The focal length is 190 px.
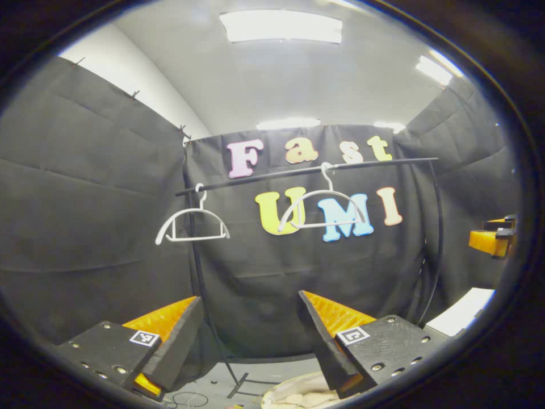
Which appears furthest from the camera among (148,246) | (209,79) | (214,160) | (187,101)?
(187,101)

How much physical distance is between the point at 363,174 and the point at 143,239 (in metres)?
1.577

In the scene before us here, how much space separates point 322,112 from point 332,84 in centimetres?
69.9

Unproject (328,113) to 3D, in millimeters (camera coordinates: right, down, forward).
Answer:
(1064, -1804, 2747)

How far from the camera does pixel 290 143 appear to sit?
1430 mm

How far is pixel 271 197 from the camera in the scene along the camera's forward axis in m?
1.251

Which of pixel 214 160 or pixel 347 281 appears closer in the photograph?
pixel 347 281

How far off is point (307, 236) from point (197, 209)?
80.0cm

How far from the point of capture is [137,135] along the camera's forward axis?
0.833 metres

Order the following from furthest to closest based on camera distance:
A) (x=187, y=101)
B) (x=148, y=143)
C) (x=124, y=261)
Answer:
1. (x=187, y=101)
2. (x=148, y=143)
3. (x=124, y=261)

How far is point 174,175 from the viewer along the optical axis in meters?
1.201

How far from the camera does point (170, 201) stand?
1.083 m

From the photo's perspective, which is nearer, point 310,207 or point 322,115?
point 310,207

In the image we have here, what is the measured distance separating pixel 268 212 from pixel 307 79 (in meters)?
2.380

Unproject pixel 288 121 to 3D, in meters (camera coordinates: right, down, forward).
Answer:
(0.340, -1.749, 3.053)

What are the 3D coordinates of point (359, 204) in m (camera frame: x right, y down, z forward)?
(0.639, 0.001, 1.216)

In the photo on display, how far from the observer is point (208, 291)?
0.997m

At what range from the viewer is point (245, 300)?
0.993 metres

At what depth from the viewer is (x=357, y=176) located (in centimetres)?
129.4

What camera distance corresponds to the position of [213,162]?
1.383 metres

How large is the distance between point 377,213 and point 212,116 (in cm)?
303.6

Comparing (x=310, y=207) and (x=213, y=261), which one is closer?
(x=213, y=261)

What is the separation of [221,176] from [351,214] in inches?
39.97
